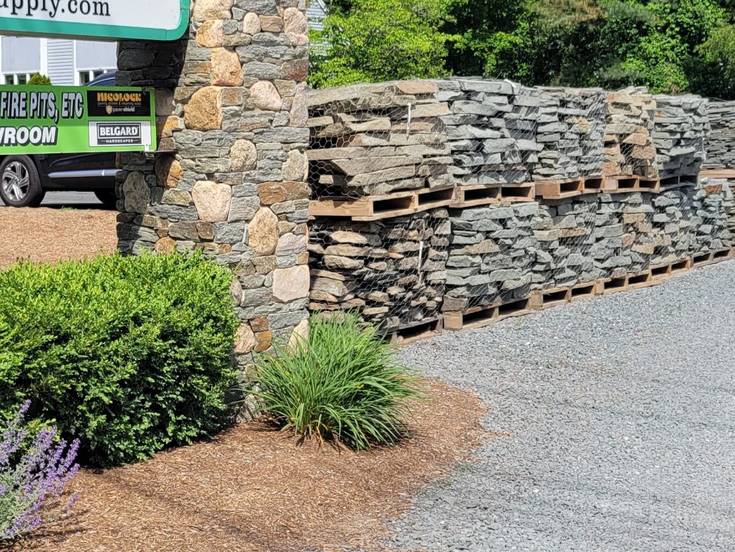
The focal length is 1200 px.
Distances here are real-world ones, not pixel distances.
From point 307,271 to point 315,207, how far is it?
1.22m

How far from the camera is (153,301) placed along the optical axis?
20.2ft

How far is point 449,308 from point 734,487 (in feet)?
13.1

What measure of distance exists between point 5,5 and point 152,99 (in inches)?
50.6

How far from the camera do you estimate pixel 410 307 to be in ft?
32.2

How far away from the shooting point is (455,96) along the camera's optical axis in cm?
992

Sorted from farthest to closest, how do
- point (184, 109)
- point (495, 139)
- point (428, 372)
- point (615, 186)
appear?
point (615, 186) > point (495, 139) > point (428, 372) > point (184, 109)

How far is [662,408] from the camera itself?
8.23 meters

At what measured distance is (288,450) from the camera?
6.69 m

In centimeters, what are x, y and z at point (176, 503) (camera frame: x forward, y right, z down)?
(583, -93, 109)

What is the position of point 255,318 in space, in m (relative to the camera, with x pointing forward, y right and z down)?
(7.35, -0.69, 0.26)

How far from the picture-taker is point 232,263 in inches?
281

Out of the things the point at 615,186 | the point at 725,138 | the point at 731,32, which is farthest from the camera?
the point at 731,32

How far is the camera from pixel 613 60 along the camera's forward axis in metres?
34.7

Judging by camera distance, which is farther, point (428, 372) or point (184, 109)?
point (428, 372)

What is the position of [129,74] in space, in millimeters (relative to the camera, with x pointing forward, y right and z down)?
(7156, -1453, -1228)

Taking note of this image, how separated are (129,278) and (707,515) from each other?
317 cm

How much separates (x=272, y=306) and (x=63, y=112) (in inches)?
75.7

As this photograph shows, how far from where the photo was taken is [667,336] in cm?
1059

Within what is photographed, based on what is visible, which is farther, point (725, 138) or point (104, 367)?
point (725, 138)

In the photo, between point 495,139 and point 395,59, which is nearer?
point 495,139

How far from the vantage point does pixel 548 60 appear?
122ft

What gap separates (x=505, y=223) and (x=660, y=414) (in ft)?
9.98
